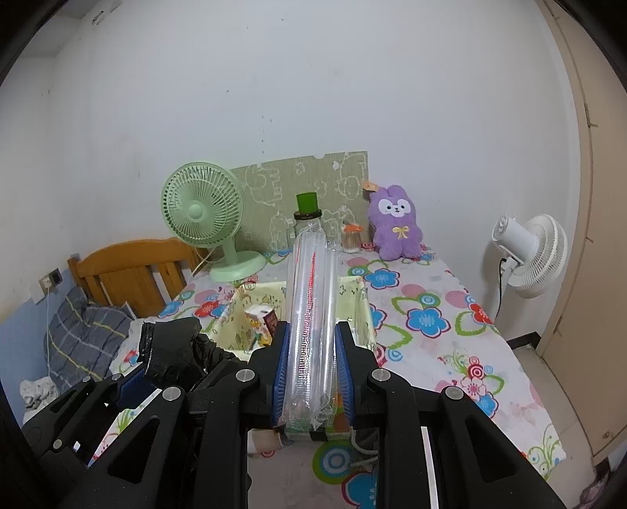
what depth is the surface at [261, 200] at 28.1 inches
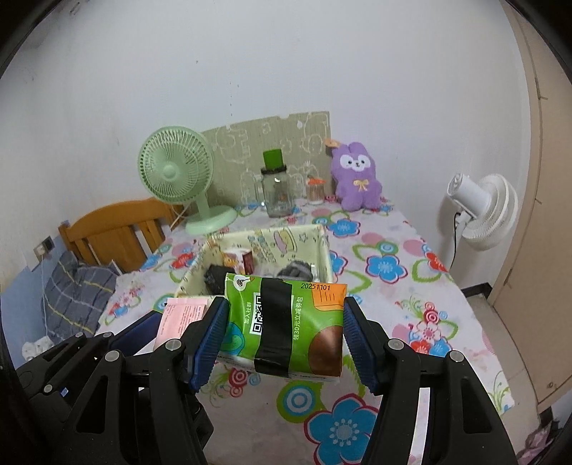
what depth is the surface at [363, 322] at 3.6 inches
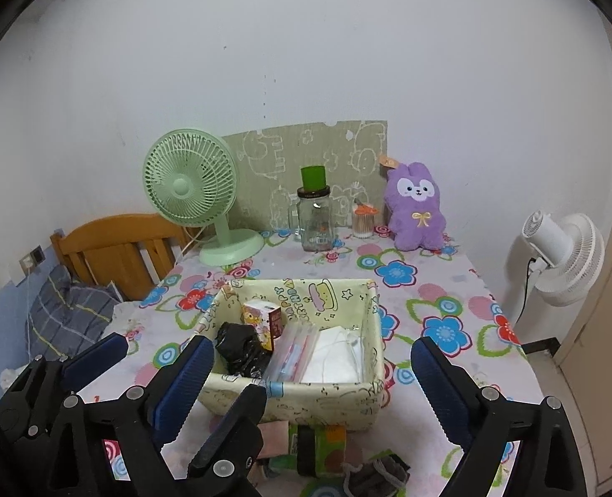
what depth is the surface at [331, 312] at 12.8 inches
